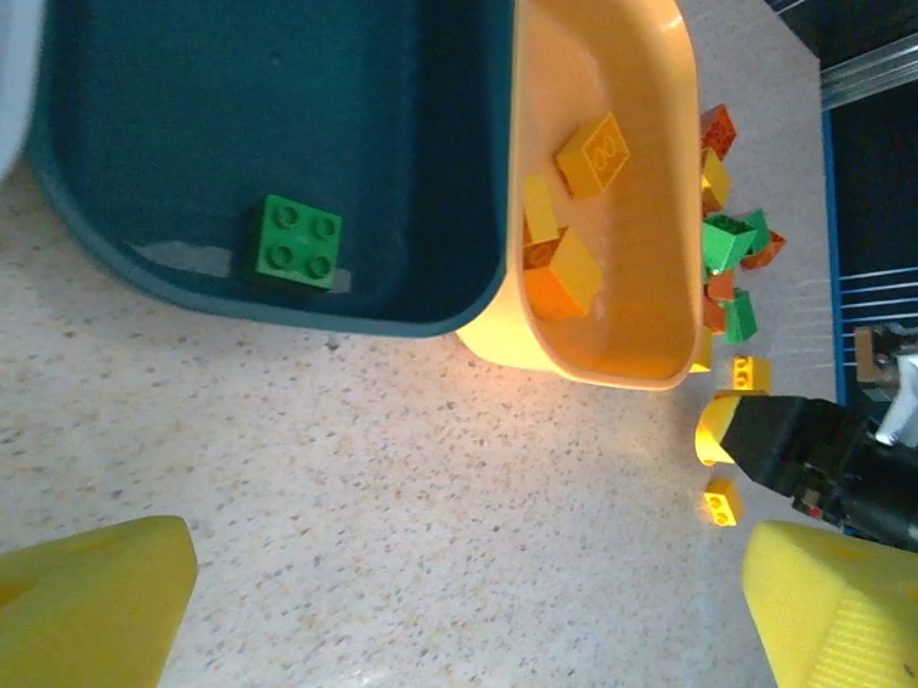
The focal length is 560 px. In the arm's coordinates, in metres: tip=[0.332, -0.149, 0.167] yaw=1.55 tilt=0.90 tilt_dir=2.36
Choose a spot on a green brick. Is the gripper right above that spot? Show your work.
Green brick: pixel (297, 244)
Where the gripper would land: (199, 474)
Gap right in the image ≈ 0.024 m
Gap up in the image ≈ 0.089 m
Image right, in the arm's axes = (cos(yaw), sin(yaw)) = (cos(1.55), sin(1.55)) = (0.021, 1.000)
Image up, in the arm's axes = (-sin(yaw), cos(yaw)) = (-1.000, 0.021)
Move = gap right × image right + gap up × image up = 0.024 × (0.021, 1.000) + 0.089 × (-1.000, 0.021) = (-0.088, 0.026) m
Goal = tip + move = (0.332, -0.149) + (-0.088, 0.026) = (0.244, -0.123) m
Length of the move = √((-0.088)² + 0.026²) = 0.092 m
Lined up (within 0.02 m)? 0.092 ≥ 0.02, so no
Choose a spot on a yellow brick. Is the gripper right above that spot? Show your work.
Yellow brick: pixel (594, 156)
Where the gripper would land: (199, 474)
Gap right in the image ≈ 0.205 m
Gap up in the image ≈ 0.179 m
Image right, in the arm's axes = (cos(yaw), sin(yaw)) = (cos(1.55), sin(1.55)) = (0.021, 1.000)
Image up, in the arm's axes = (-sin(yaw), cos(yaw)) = (-1.000, 0.021)
Move = gap right × image right + gap up × image up = 0.205 × (0.021, 1.000) + 0.179 × (-1.000, 0.021) = (-0.175, 0.209) m
Goal = tip + move = (0.332, -0.149) + (-0.175, 0.209) = (0.157, 0.060) m
Length of the move = √((-0.175)² + 0.209²) = 0.273 m
Lined up (within 0.02 m)? 0.273 ≥ 0.02, so no
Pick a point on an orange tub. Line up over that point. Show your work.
Orange tub: pixel (594, 58)
Where the gripper would land: (199, 474)
Gap right in the image ≈ 0.227 m
Gap up in the image ≈ 0.262 m
Image right, in the arm's axes = (cos(yaw), sin(yaw)) = (cos(1.55), sin(1.55)) = (0.021, 1.000)
Image up, in the arm's axes = (-sin(yaw), cos(yaw)) = (-1.000, 0.021)
Move = gap right × image right + gap up × image up = 0.227 × (0.021, 1.000) + 0.262 × (-1.000, 0.021) = (-0.257, 0.233) m
Goal = tip + move = (0.332, -0.149) + (-0.257, 0.233) = (0.075, 0.084) m
Length of the move = √((-0.257)² + 0.233²) = 0.347 m
Already lined up (within 0.02 m)? 0.347 ≥ 0.02, so no
